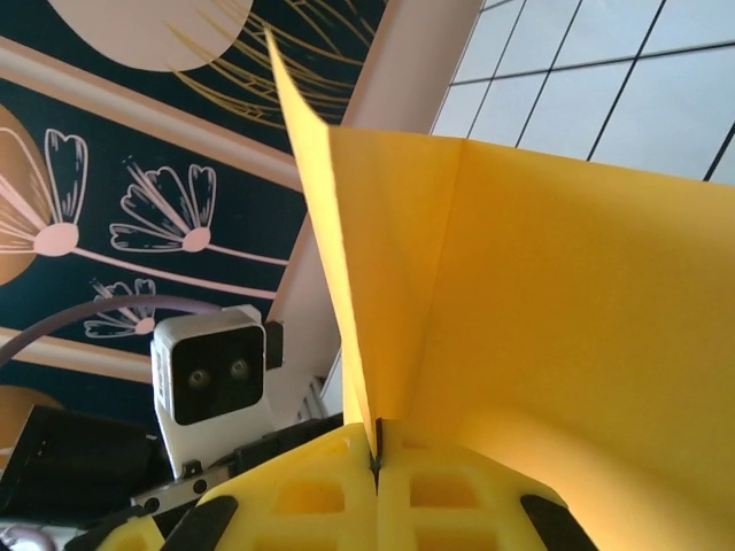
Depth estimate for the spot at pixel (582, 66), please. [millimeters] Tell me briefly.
400 millimetres or so.
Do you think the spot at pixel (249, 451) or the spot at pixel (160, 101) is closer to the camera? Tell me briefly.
The spot at pixel (249, 451) is closer to the camera.
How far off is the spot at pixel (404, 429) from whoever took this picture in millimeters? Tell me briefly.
Somewhere near 84 millimetres.
